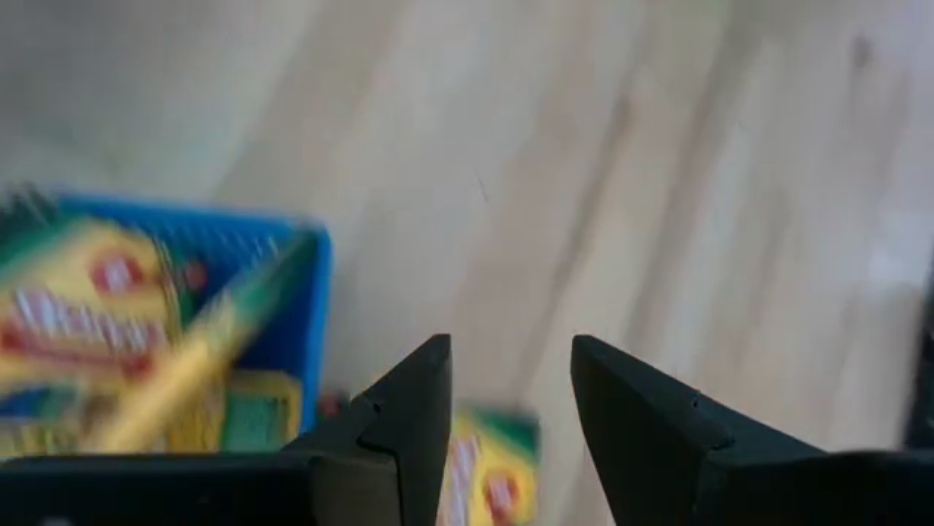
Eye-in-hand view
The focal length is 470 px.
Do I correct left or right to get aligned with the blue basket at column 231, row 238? Left.
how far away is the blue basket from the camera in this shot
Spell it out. Twenty centimetres.
